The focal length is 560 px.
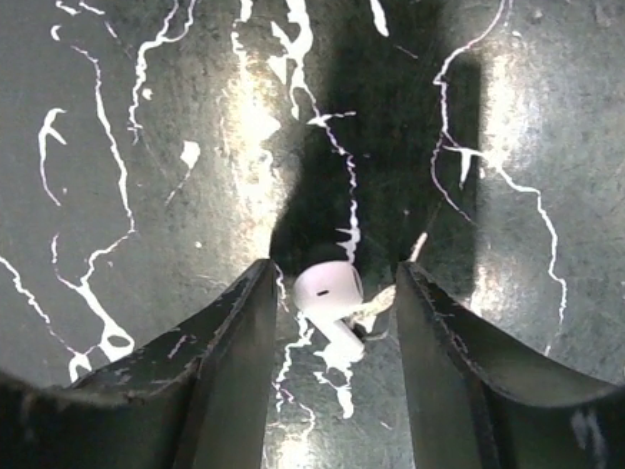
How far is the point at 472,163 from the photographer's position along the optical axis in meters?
0.14

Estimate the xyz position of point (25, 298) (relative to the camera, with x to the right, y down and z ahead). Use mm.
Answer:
(-87, 19, 174)

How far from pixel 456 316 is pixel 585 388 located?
1.41 inches

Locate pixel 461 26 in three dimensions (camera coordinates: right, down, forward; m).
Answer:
(0.035, -0.048, 0.126)

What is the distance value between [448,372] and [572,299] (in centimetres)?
8.5

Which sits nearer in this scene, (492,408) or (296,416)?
(492,408)

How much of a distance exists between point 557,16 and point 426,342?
0.08 meters

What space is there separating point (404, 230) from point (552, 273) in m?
0.04

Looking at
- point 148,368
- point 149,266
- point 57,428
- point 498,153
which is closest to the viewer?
point 57,428

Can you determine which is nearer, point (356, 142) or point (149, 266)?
point (356, 142)

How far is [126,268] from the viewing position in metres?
0.17

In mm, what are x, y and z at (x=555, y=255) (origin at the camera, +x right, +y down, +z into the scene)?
(64, 5, 144)

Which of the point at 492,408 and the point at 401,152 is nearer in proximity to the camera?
the point at 492,408

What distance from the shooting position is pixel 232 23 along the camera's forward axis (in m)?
0.13

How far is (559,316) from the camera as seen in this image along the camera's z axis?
15.1cm

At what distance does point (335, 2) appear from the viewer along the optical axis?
12.8 centimetres

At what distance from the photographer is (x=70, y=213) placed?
0.16m

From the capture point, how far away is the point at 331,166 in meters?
0.14

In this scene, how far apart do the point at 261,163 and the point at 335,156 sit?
2.0 centimetres

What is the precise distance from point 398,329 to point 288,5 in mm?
86

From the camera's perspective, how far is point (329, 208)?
148 millimetres

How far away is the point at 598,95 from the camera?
0.13 metres

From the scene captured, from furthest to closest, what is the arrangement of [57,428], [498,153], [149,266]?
[149,266] → [498,153] → [57,428]
